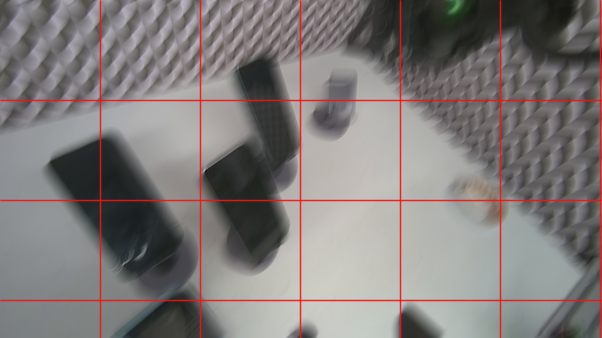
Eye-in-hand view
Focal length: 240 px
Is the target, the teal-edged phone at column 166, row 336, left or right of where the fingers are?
left
